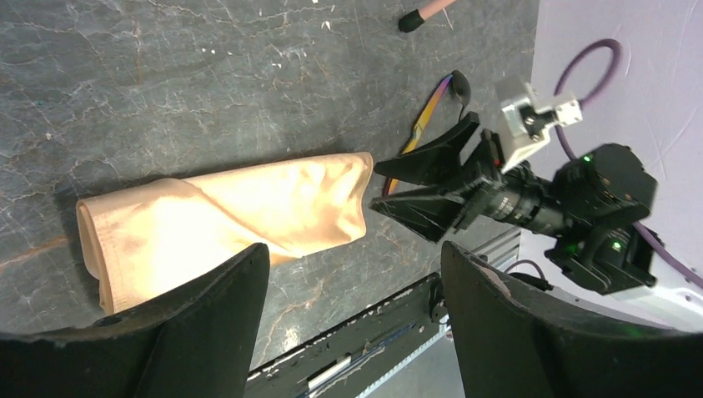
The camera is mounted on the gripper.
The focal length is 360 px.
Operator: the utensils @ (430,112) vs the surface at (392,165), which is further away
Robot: utensils @ (430,112)
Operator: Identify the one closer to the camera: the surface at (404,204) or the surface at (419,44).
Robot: surface at (404,204)
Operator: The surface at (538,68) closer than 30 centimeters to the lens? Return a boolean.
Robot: false
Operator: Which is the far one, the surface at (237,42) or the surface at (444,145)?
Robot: surface at (444,145)
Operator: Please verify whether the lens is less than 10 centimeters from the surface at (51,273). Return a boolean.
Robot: false
